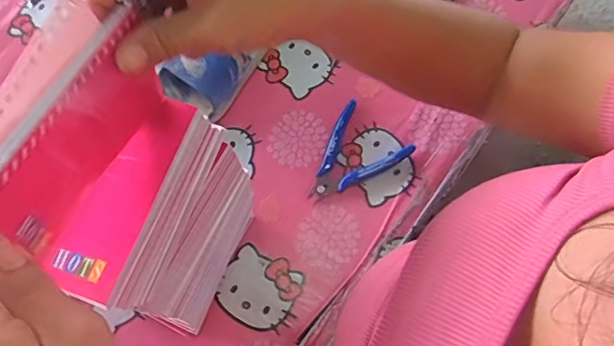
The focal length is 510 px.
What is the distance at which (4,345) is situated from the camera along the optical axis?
0.189 metres

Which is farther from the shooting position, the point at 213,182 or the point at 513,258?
the point at 213,182

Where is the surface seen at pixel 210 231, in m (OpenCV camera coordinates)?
(-0.078, 0.047, 0.410)

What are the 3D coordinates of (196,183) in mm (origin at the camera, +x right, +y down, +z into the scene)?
(-78, 7, 359)

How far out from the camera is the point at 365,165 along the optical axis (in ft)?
1.787

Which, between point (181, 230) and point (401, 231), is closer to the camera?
point (181, 230)

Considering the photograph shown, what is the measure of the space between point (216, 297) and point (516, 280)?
1.102ft

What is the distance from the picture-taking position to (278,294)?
19.84 inches

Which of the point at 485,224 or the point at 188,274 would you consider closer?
the point at 485,224

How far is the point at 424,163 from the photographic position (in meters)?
0.547

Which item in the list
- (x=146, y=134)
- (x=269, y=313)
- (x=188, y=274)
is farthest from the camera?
(x=269, y=313)

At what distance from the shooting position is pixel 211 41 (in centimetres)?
26.4

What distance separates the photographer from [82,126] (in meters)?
0.261

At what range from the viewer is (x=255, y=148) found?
0.557 meters

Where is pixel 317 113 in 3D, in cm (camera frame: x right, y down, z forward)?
(1.2, -6.6, 56.6)

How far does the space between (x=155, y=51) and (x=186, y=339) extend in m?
0.320

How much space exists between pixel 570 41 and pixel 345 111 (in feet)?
0.843

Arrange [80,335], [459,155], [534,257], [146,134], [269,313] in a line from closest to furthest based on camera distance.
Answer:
[80,335] → [534,257] → [146,134] → [269,313] → [459,155]

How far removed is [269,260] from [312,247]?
0.151 feet

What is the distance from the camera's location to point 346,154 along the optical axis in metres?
0.554

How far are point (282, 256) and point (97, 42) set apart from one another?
1.043 feet

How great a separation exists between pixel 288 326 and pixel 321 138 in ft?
0.654

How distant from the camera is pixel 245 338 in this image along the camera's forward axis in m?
0.490
